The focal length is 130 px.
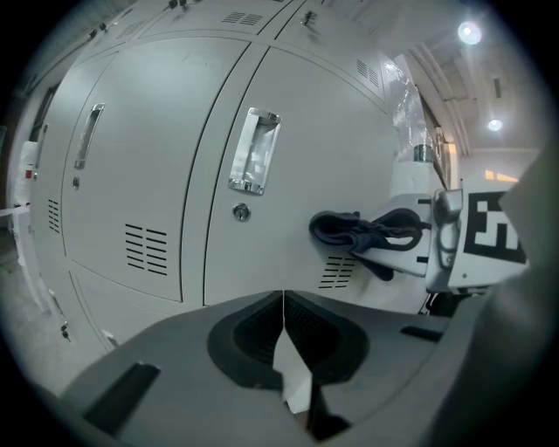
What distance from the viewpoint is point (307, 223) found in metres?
0.177

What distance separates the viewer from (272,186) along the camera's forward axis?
15.5 cm

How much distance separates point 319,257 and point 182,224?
7.53 inches

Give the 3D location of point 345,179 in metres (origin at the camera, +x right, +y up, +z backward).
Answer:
(0.098, 0.067, -0.183)

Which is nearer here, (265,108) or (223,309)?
(223,309)

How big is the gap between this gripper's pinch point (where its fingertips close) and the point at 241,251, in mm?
78

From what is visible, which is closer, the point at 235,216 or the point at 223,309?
the point at 223,309

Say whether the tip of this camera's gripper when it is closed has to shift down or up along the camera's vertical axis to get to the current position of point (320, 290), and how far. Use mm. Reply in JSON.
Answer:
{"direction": "down", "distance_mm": 61}

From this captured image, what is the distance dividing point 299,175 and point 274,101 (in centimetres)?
10.6

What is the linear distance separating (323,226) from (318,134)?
0.422 feet

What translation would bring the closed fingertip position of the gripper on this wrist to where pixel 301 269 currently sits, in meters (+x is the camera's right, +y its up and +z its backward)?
(0.023, -0.015, -0.078)

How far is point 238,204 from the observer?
0.148 metres

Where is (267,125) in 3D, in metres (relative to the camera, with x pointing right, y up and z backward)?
(-0.016, 0.122, -0.140)

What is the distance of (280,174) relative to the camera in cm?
15.6

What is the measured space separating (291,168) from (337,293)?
0.233m

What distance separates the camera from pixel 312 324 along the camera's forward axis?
0.069m

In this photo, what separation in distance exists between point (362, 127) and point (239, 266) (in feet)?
0.977

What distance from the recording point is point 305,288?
0.197m

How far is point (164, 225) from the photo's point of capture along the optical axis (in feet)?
0.416

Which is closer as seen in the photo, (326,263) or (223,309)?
(223,309)

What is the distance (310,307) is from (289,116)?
0.679ft

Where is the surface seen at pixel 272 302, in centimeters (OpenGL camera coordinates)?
(-0.6, -5.8, -8.7)

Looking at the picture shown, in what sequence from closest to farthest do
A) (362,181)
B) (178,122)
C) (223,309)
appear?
(223,309) < (178,122) < (362,181)

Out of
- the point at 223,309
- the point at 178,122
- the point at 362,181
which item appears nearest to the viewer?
the point at 223,309

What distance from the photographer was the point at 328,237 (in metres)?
0.156

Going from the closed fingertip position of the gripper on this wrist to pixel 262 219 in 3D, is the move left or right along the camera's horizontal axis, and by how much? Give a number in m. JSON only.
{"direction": "left", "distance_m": 0.031}

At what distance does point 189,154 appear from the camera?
0.400ft
